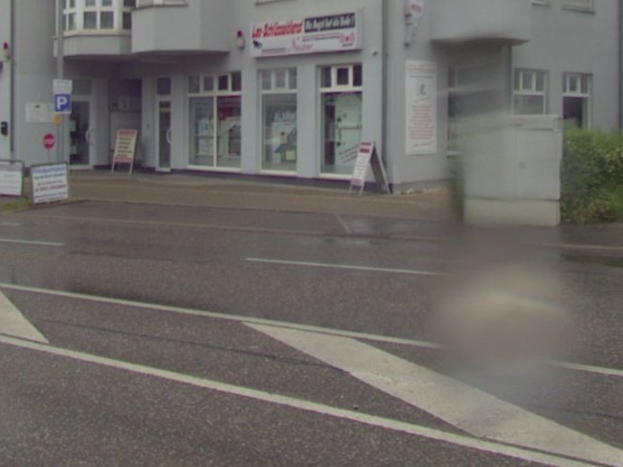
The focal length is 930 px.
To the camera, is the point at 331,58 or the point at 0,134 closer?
the point at 331,58

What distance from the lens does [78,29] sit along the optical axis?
23142 mm

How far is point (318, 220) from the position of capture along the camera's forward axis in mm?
15479

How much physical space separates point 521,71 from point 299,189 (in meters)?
5.85

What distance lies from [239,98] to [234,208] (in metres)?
5.50

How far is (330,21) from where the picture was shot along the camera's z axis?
1991cm

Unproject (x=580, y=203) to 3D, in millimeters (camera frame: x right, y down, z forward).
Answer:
(3877, -456, 14123)

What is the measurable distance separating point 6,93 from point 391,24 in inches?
459

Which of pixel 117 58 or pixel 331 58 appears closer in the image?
pixel 331 58

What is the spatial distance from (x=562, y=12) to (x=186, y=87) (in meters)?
9.58

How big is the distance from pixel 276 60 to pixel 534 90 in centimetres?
628

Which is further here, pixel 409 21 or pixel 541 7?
pixel 541 7

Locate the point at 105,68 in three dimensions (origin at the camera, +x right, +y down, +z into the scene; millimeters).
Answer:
(-5931, -4576, 26010)

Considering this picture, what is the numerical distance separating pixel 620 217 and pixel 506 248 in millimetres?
1688

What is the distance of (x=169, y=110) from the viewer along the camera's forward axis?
24.4m

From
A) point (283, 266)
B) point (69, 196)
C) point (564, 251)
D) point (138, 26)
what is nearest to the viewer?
point (283, 266)

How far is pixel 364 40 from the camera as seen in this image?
763 inches

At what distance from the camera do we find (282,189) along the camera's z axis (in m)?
21.5

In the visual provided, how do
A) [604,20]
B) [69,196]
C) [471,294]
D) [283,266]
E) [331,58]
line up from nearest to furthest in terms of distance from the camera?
[283,266] → [471,294] → [69,196] → [331,58] → [604,20]

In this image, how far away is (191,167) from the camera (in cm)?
2456

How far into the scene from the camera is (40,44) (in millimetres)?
24483

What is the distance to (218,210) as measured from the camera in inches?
689

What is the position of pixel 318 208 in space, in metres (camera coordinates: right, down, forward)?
(0.10, -0.45, 17.47)
